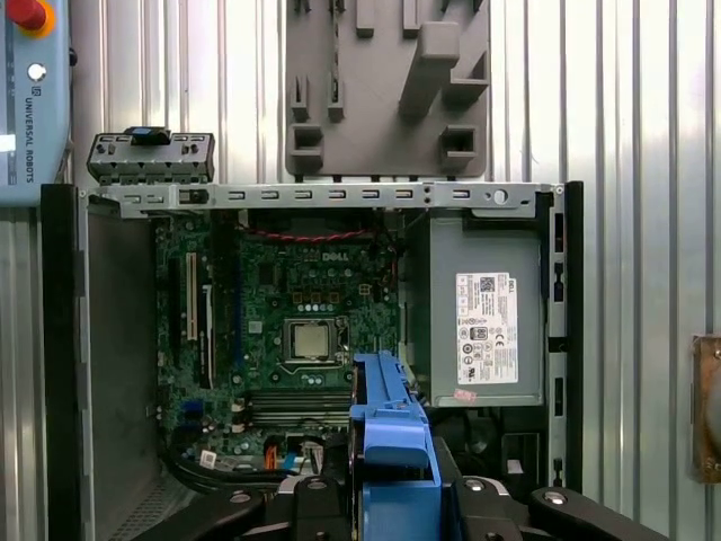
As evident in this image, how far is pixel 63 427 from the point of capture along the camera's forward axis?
29.1cm

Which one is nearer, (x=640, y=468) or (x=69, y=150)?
(x=69, y=150)

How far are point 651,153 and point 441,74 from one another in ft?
0.907

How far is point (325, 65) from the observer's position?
1.482 ft

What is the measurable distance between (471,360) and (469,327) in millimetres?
23

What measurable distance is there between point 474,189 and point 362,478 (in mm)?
218

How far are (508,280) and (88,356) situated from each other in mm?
290

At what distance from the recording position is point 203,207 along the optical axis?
0.954 ft

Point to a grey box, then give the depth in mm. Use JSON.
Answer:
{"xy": [486, 328], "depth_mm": 310}

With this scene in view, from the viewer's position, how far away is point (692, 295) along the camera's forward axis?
47.5cm

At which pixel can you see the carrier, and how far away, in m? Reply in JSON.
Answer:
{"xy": [390, 440], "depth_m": 0.121}

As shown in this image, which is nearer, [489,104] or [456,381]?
[456,381]

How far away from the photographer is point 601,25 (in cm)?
46.9

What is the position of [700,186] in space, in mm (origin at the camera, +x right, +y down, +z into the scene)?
(365, -96, 474)

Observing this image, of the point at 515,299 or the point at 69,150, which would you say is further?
the point at 69,150

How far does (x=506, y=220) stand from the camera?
0.307m

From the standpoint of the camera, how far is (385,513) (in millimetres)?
115

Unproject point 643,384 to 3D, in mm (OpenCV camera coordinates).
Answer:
(305, 117, 476)

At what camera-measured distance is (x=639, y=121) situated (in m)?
0.471
